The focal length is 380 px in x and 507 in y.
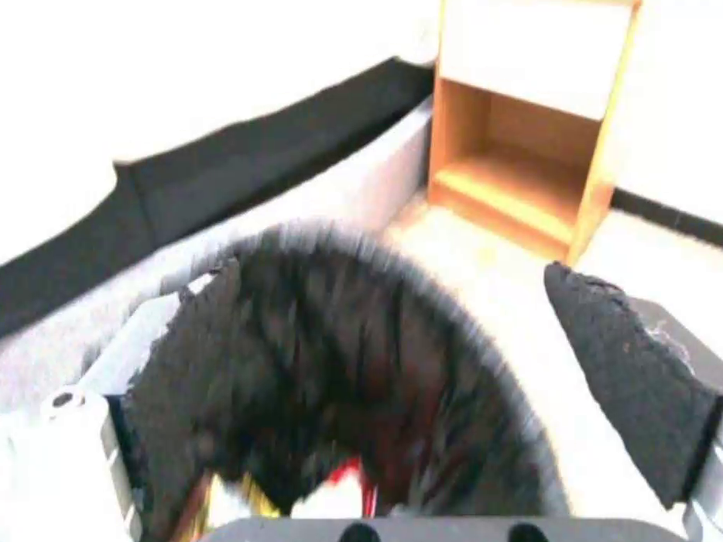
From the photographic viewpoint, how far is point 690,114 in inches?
34.12

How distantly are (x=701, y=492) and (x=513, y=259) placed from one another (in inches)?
34.84

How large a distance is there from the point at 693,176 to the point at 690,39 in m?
0.236

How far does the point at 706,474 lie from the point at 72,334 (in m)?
0.706

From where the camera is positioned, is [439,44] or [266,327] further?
[439,44]

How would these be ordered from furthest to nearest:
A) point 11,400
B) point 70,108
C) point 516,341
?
point 516,341, point 11,400, point 70,108

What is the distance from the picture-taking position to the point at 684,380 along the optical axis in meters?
0.074

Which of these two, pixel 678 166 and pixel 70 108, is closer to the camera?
pixel 70 108

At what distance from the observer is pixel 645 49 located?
73.1cm

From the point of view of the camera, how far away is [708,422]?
2.77 inches

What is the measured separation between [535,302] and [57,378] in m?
0.876

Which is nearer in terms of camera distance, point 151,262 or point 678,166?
point 151,262

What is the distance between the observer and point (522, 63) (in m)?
0.776

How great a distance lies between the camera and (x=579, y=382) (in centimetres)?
67.2

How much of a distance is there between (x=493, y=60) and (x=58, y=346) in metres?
0.890

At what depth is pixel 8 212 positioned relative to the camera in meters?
0.419

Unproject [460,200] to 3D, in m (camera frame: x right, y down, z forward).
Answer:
(0.266, -0.143, 1.009)

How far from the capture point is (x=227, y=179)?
2.163 feet

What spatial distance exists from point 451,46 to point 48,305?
848mm

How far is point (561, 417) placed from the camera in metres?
0.627

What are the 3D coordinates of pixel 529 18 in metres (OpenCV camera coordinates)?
(0.332, -0.374, 0.739)

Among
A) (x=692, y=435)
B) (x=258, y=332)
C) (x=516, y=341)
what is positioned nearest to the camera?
(x=692, y=435)

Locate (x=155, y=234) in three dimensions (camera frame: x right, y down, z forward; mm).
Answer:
(-335, -44, 614)
